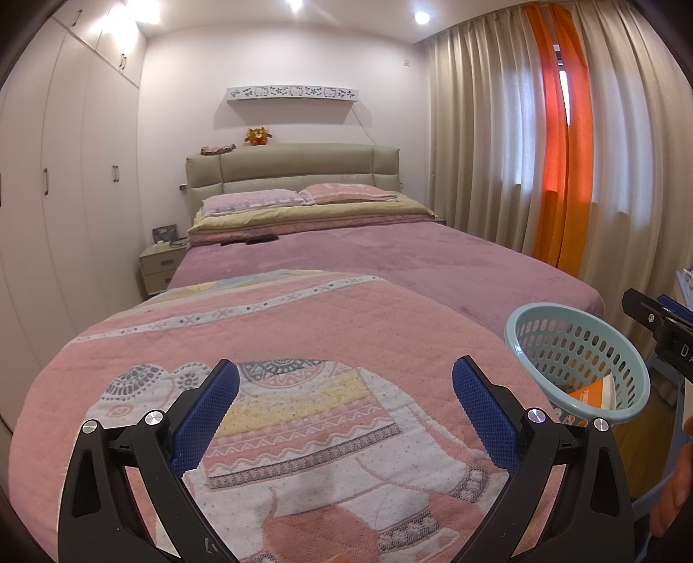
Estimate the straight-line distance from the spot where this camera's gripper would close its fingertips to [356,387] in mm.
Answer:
94

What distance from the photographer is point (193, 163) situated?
1.64 m

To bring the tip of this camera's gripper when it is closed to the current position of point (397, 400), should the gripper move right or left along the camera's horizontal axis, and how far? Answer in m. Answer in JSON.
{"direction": "right", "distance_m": 0.040}

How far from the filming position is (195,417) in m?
0.07

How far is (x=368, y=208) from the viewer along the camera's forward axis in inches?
66.48

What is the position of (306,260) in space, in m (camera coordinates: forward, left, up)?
(1.082, 0.168, 0.110)

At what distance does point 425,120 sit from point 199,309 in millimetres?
2935

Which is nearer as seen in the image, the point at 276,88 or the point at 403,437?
the point at 403,437

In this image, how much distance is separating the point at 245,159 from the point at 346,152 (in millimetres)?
852

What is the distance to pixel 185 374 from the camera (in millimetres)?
210

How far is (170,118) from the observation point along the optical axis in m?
1.52

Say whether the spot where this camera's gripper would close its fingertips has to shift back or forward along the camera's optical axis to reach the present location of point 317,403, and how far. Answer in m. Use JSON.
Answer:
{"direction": "forward", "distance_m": 0.064}

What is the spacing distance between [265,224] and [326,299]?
4.273 feet

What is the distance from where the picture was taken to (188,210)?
190.0 centimetres

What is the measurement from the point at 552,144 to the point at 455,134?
39.91 inches

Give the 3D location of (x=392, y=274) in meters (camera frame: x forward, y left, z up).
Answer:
(0.932, -0.158, 0.043)

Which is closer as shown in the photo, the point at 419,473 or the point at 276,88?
the point at 419,473

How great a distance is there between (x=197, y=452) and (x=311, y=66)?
266.4cm

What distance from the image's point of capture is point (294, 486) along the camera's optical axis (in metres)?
0.13

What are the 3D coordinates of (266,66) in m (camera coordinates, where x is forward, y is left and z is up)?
(1.633, 0.702, 1.903)

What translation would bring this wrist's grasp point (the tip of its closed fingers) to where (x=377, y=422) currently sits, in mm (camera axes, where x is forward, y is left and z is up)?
(47, -22, -65)

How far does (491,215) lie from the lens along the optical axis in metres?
1.92

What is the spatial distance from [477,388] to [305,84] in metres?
2.56

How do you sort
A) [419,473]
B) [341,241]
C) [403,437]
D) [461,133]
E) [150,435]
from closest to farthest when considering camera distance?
[150,435], [419,473], [403,437], [341,241], [461,133]

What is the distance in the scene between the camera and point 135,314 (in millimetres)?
294

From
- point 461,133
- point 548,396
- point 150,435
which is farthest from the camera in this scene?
point 461,133
